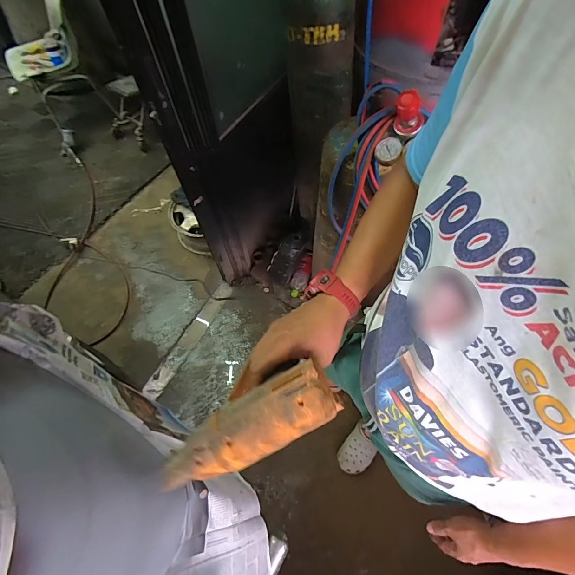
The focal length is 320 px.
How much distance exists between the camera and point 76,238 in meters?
1.80

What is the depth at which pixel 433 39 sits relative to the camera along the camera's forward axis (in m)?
0.92

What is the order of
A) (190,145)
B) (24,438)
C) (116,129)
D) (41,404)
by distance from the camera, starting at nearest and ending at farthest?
(24,438)
(41,404)
(190,145)
(116,129)

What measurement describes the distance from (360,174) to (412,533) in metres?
1.25

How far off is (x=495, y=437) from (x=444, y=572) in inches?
47.85

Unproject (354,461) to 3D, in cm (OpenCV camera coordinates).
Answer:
(26.2, 68.1, 124.7)

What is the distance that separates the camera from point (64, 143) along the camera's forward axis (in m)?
2.11

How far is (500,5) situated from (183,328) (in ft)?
5.15

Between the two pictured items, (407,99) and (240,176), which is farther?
(240,176)

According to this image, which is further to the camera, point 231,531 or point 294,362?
point 231,531

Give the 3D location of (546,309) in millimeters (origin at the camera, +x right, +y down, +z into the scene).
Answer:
(173, 14, 213)

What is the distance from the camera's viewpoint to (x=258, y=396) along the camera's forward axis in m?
0.37

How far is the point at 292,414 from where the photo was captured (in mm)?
344

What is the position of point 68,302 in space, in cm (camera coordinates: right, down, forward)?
(-109.1, 7.3, 159.2)

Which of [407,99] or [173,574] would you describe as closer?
[173,574]

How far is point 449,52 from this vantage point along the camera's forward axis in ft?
3.17

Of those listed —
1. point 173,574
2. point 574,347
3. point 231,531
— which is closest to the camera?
point 574,347

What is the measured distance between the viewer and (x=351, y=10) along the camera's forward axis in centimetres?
93.1

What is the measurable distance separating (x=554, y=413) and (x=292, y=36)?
125.8cm

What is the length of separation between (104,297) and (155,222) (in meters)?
0.54

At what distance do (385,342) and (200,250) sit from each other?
152.2 cm

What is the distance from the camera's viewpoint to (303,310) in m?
0.43

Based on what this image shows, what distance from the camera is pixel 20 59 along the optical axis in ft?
6.38
